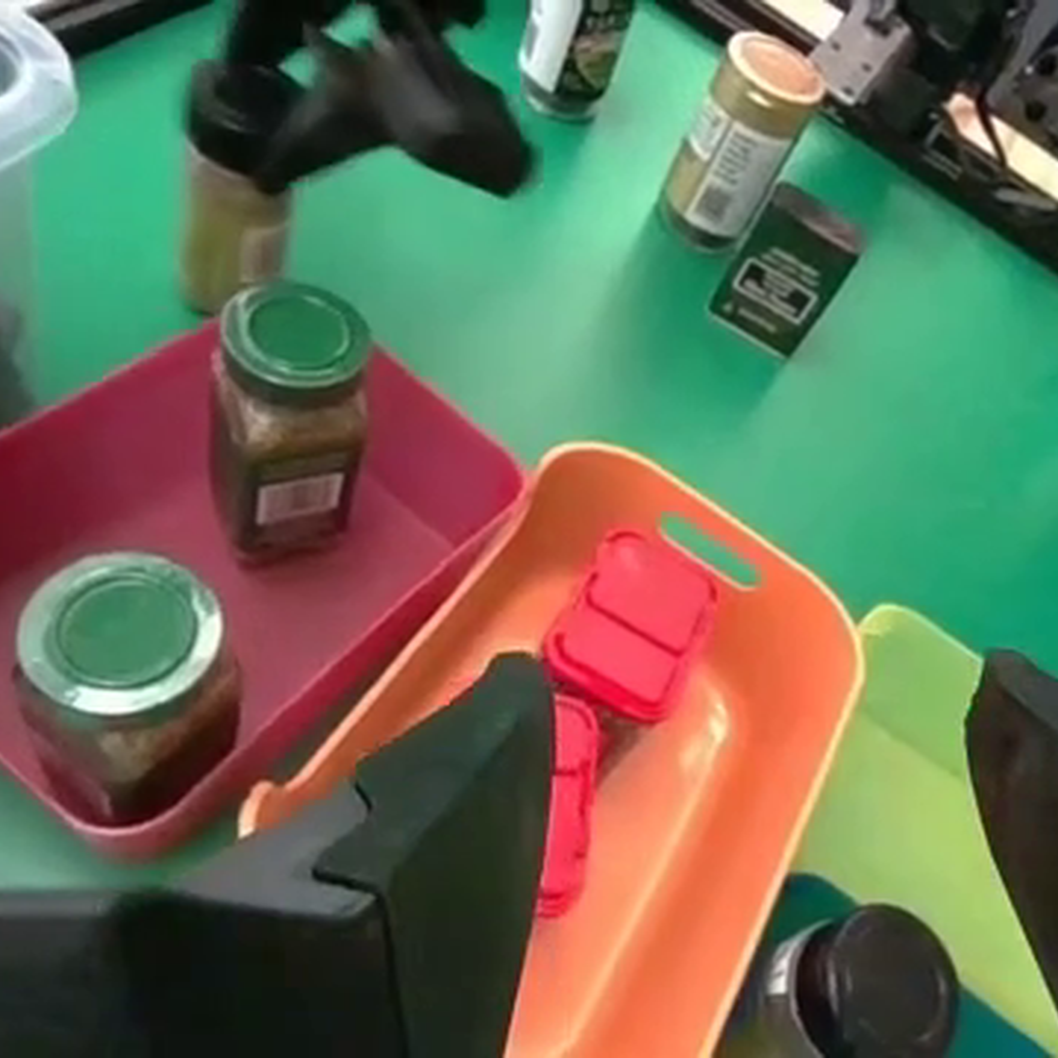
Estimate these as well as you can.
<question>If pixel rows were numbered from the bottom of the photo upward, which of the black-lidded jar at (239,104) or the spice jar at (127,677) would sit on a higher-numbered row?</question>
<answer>the black-lidded jar</answer>
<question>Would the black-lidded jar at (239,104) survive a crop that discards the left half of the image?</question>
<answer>no</answer>
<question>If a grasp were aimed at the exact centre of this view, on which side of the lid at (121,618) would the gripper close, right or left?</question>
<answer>right</answer>
